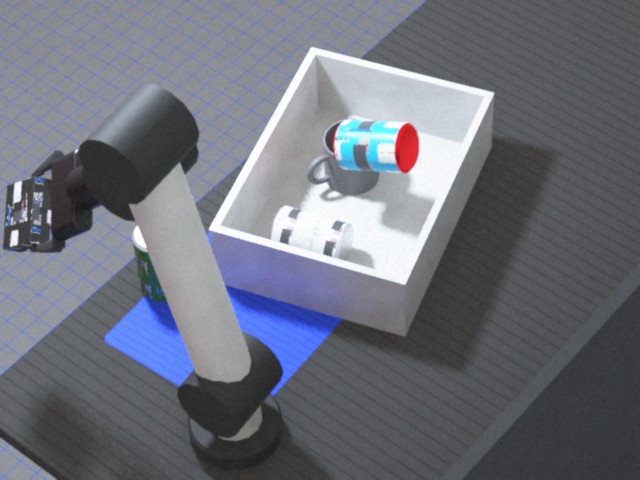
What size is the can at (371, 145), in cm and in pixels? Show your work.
Real span ≈ 12.7 cm
Edges: (333, 144), (419, 148)
Apparent span = √((419 − 333)² + (148 − 144)²) = 86 px
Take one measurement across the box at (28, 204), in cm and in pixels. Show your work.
Real span ≈ 9.7 cm
Edges: (25, 250), (30, 178)
Apparent span = √((30 − 25)² + (250 − 178)²) = 72 px
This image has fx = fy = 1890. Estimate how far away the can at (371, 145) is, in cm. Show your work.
Depth = focal length × real span / apparent span = 1890 × 12.7 / 86 = 279.1 cm
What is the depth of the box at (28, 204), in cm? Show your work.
Depth = focal length × real span / apparent span = 1890 × 9.7 / 72 = 254.6 cm
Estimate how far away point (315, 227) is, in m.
2.771
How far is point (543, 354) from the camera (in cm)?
270.1
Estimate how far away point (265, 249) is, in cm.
270.2
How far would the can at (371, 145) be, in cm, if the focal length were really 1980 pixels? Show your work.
Depth = focal length × real span / apparent span = 1980 × 12.7 / 86 = 292.4 cm
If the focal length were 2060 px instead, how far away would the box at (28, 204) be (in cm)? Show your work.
Depth = focal length × real span / apparent span = 2060 × 9.7 / 72 = 277.5 cm
